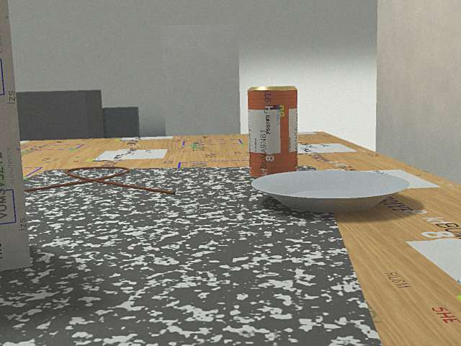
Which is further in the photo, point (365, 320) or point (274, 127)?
point (274, 127)

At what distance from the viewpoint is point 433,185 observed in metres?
0.679

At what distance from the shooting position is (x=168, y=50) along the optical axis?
9.418 ft

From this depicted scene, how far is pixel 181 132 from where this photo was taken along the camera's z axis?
115.82 inches

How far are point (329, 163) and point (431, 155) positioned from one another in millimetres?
324

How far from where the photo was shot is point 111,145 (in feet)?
4.029

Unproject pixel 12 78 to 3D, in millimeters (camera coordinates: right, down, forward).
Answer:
(-150, -65, 387)

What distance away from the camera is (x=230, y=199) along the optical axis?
2.059 ft

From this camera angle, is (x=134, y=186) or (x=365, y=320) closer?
(x=365, y=320)

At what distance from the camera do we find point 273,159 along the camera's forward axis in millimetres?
727

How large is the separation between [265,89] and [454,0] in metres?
0.475

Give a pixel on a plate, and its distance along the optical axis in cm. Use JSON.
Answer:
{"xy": [330, 189], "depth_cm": 64.5}

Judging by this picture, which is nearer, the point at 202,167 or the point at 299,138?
the point at 202,167

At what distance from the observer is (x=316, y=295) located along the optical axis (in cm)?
34.2

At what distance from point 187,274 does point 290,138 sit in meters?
0.380

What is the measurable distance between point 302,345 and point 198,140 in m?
1.010

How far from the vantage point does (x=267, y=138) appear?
72.4 cm

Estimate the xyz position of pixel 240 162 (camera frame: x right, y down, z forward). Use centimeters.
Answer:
(1.6, -1.7, 91.5)
